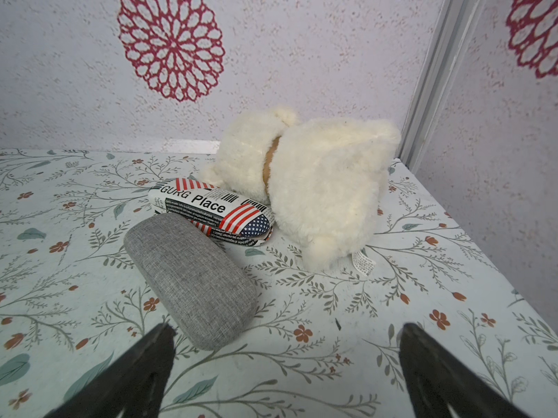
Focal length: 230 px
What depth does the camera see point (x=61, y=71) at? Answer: 421 millimeters
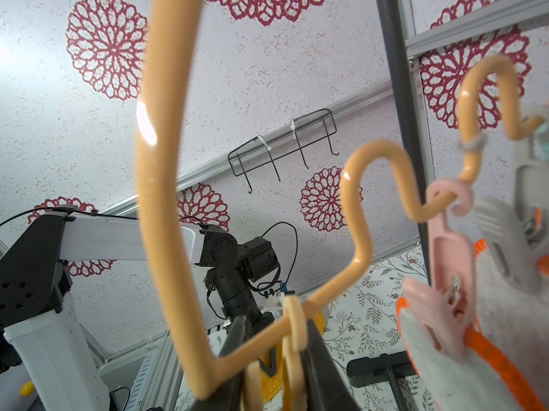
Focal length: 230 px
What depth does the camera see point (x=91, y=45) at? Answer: 443 millimeters
